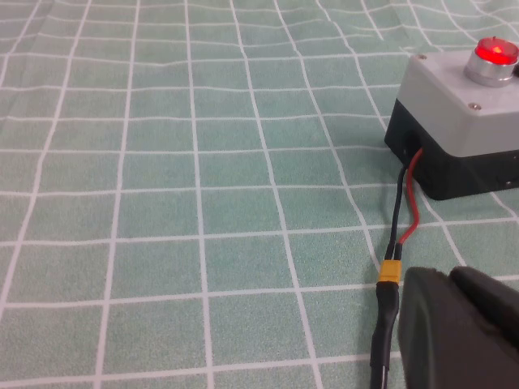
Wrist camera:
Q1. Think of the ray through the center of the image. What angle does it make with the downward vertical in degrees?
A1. 47 deg

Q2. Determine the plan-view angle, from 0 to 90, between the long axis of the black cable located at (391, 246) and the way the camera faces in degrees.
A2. 14 deg

